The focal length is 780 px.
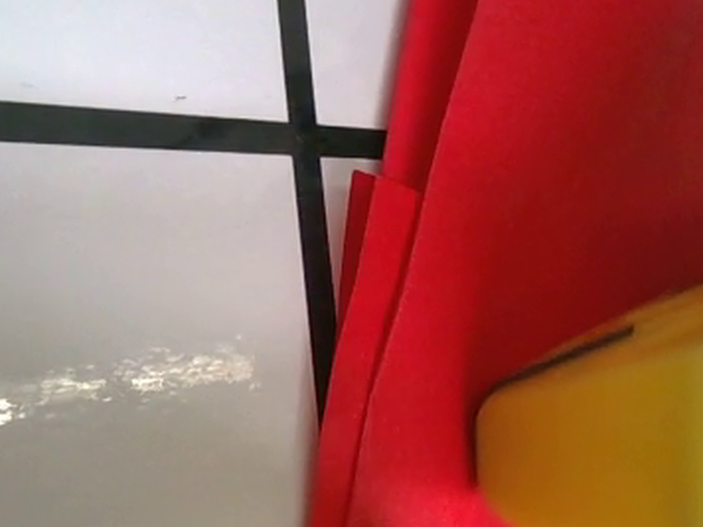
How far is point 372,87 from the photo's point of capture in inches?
4.06

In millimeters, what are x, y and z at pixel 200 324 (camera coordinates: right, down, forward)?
(-16, 7, 86)

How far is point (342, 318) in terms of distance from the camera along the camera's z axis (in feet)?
0.31

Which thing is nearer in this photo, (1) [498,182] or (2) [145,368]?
(2) [145,368]

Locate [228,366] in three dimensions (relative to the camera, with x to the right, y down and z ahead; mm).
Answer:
(-14, 12, 87)

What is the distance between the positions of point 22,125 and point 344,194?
3.7cm

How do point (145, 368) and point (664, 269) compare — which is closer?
point (145, 368)

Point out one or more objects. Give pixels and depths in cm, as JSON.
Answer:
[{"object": "paper", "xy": [557, 178], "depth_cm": 11.8}]

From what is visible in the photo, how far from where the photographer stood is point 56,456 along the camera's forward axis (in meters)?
0.08

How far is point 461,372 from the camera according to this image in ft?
0.34

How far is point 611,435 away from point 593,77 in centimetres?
6.3

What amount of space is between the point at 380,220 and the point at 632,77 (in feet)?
0.19

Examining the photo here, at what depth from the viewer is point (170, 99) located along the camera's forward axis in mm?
88

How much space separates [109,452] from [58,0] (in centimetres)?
4.6

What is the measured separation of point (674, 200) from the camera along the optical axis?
137 mm

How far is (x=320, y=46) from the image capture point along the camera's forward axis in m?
0.10

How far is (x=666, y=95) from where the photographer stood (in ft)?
0.45

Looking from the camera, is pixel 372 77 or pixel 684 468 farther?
pixel 372 77
